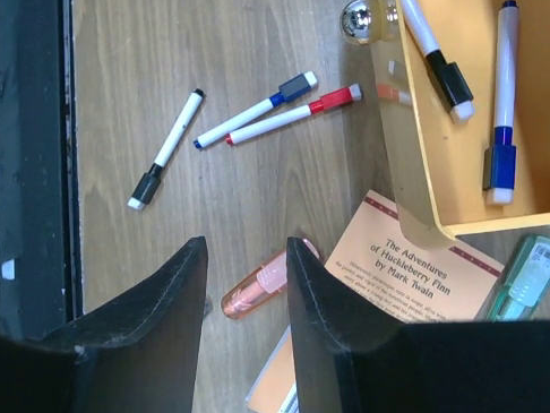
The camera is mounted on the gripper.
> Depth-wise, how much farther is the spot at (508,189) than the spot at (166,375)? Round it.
approx. 0.13m
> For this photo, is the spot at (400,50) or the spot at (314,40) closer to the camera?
the spot at (400,50)
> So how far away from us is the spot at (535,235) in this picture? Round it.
approx. 0.32m
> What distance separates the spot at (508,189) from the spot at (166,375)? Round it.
approx. 0.20m
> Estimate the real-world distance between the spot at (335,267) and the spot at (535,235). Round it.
approx. 0.14m
